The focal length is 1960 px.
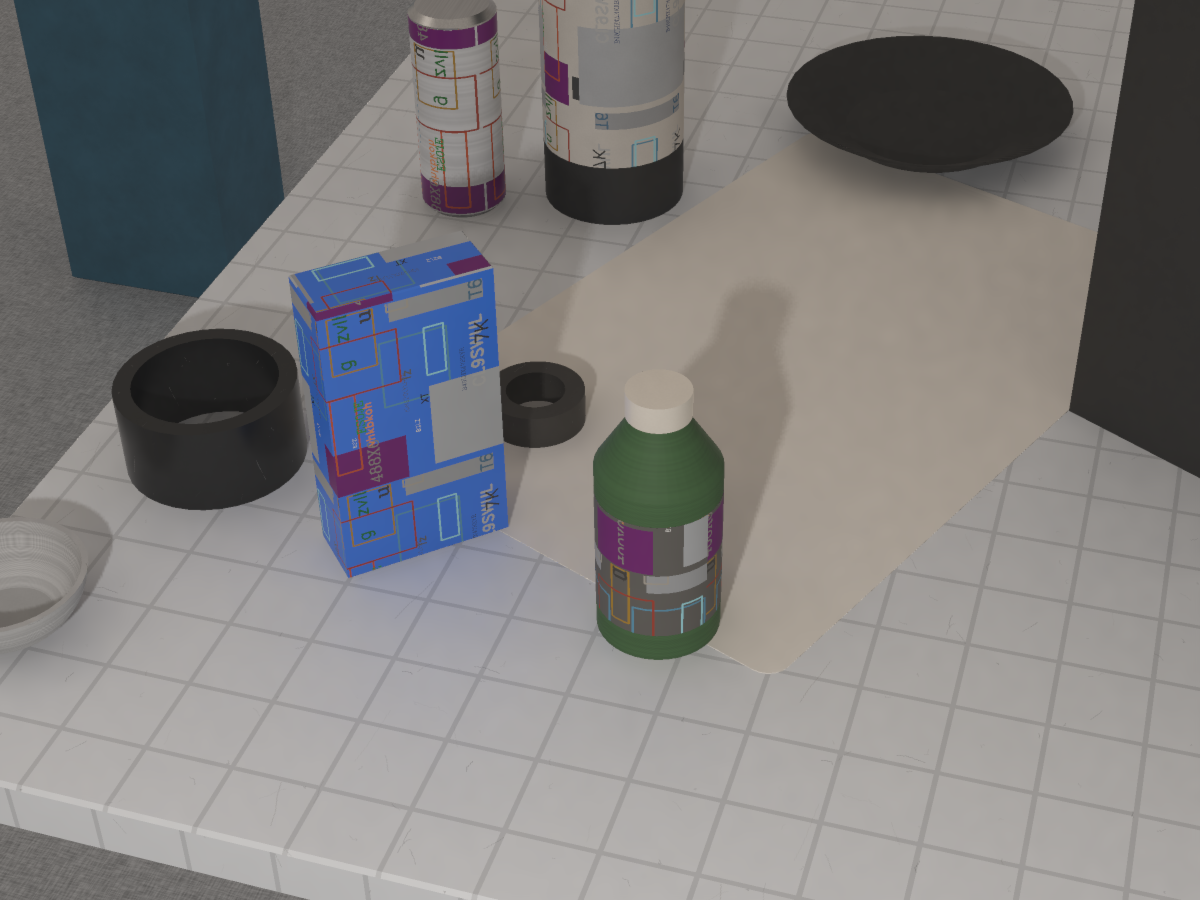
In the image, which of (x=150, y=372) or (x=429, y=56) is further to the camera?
(x=429, y=56)

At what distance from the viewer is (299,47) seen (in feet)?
11.303

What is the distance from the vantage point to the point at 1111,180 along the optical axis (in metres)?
0.966

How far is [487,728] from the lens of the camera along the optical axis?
873 millimetres

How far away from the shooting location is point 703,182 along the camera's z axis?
1257 mm

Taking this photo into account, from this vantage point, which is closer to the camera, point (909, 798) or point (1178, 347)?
point (909, 798)

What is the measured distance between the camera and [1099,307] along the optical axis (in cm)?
100.7

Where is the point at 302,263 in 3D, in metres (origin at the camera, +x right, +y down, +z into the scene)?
(-0.181, -0.113, 1.187)

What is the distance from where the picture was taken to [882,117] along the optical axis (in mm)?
1313

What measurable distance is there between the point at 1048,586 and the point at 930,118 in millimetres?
468

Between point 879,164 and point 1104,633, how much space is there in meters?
0.450

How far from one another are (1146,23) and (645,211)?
1.258ft

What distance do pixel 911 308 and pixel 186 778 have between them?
1.678 ft

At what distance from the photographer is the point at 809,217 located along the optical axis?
1219 millimetres

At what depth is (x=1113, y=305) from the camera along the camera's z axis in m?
0.999

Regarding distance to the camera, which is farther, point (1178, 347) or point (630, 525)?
point (1178, 347)

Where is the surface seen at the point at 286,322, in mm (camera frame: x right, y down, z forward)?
(-182, -74, 1136)
